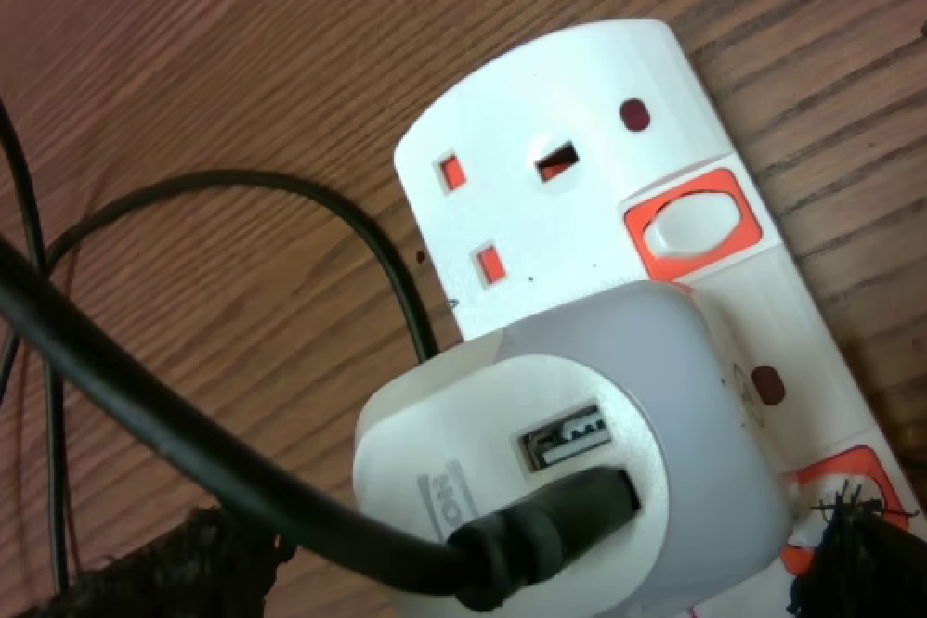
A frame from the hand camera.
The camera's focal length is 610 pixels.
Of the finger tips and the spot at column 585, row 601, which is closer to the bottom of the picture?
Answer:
The spot at column 585, row 601.
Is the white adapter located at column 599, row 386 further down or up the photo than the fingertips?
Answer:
Up.
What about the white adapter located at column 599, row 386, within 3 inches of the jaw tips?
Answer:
Yep.
